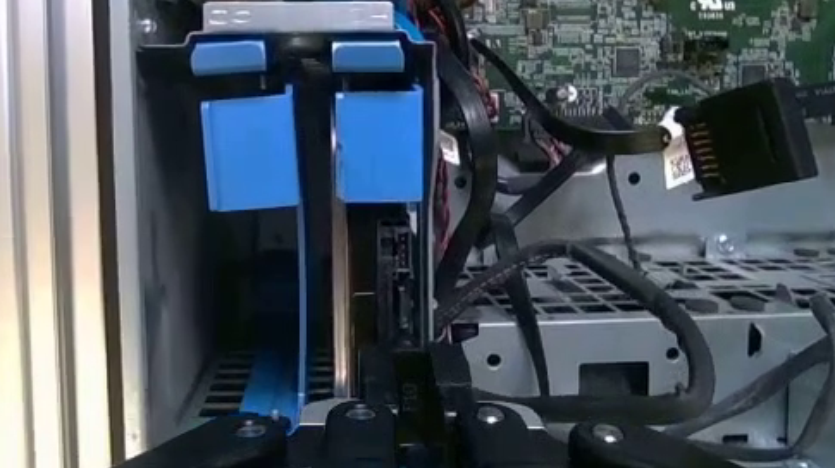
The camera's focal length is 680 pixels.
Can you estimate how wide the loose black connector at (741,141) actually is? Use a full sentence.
The span of the loose black connector at (741,141) from edge to edge is 1.5 centimeters.

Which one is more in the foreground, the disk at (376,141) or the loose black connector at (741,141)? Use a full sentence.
Comparing the disk at (376,141) and the loose black connector at (741,141), the smaller distance from the camera belongs to the loose black connector.

